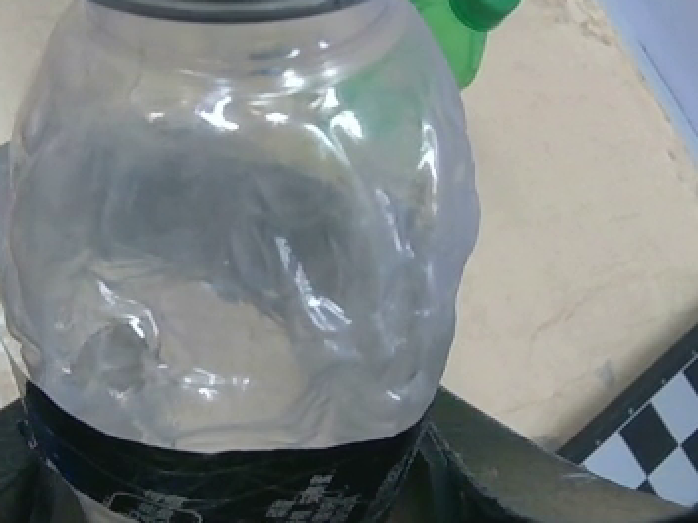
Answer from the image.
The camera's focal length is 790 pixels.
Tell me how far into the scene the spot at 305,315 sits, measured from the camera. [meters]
approx. 0.065 meters

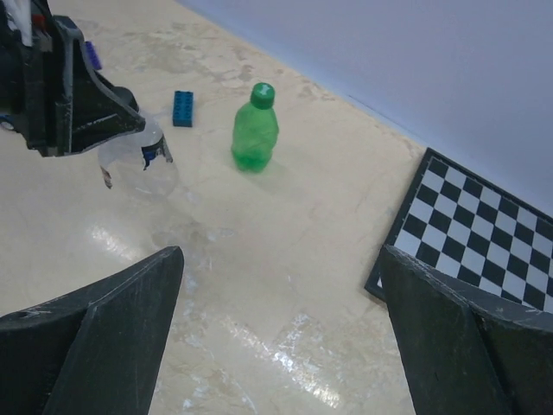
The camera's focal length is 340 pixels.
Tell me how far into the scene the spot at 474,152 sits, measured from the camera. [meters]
approx. 0.653 meters

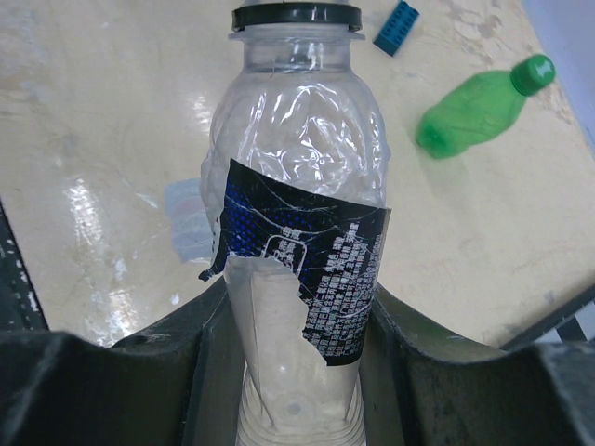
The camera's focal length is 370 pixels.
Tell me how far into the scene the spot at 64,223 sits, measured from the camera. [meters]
approx. 0.340 meters

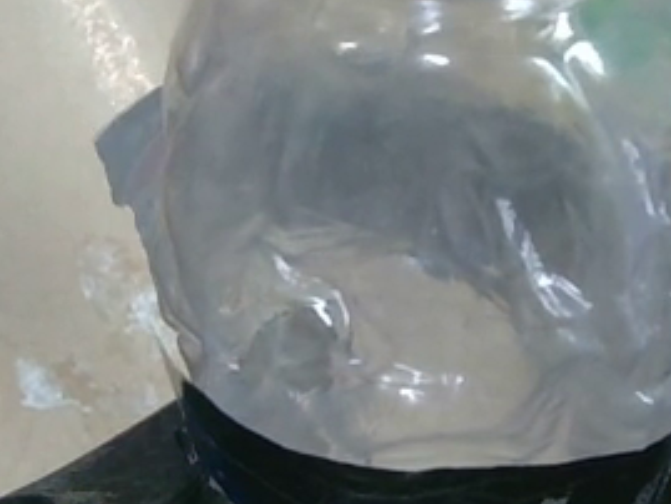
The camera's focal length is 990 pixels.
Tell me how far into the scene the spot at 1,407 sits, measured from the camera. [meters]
approx. 0.415 meters

